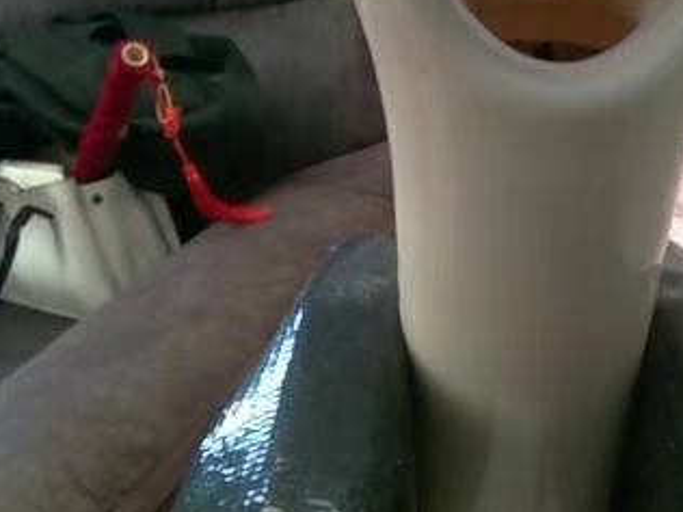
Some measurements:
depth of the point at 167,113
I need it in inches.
31.1 in
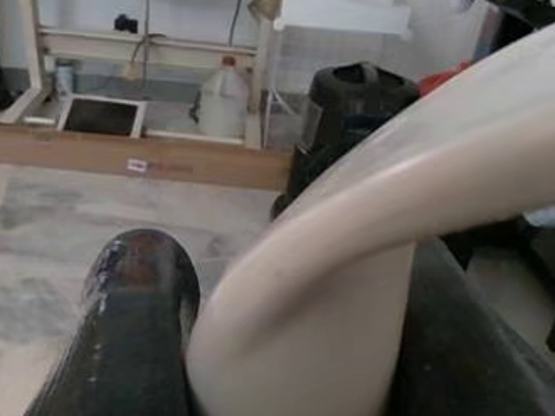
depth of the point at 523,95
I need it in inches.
2.8 in
